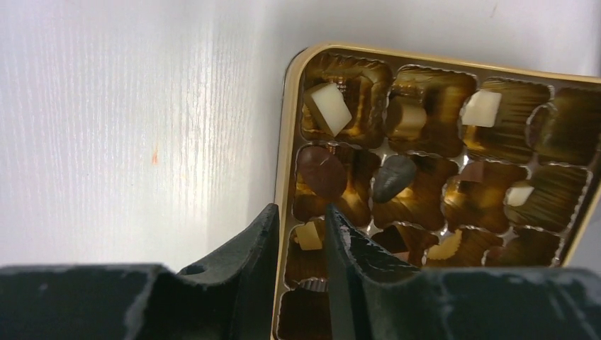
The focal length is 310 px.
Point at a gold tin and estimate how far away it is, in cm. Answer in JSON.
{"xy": [434, 217], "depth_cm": 17.3}
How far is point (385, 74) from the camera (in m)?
0.151
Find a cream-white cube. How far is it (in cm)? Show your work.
Location: (480, 110)
Endpoints: (477, 125), (486, 91)
Span in the image = sqrt((486 - 477)^2 + (125 - 91)^2) = 35 px
True span: about 2.0 cm
Distance = focal length * true span / span in the image = 310 * 2.0 / 35 = 17.7 cm
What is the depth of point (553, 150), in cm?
17.7
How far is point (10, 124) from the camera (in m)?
0.176
